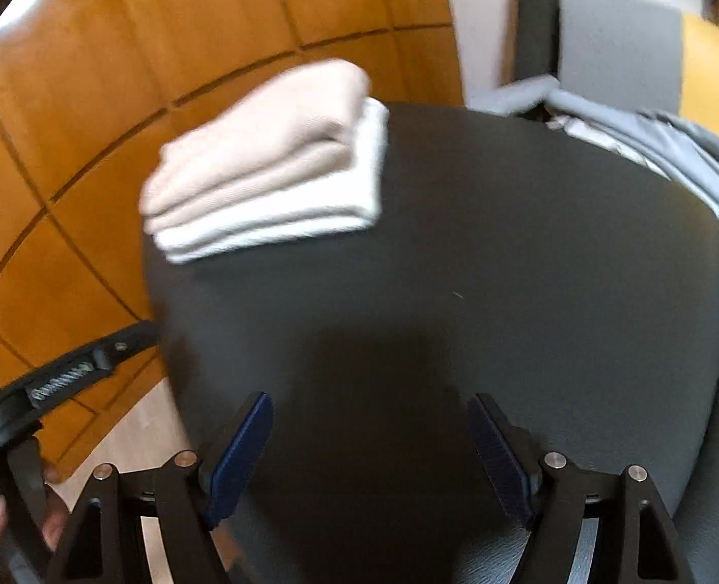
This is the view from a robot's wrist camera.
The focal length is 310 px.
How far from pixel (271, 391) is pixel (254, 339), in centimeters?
~4.5 cm
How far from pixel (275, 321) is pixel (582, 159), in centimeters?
~35.2 cm
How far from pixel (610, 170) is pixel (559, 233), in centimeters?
~16.0 cm
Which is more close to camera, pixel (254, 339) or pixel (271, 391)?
Going with pixel (271, 391).
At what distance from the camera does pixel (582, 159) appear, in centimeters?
Depth: 26.1 cm.
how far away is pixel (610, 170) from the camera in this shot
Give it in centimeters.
It's roughly 24.1 cm from the lens.
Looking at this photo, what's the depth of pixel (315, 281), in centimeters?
About 22.3 cm from the camera.
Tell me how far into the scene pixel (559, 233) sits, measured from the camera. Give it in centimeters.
19.7 cm.
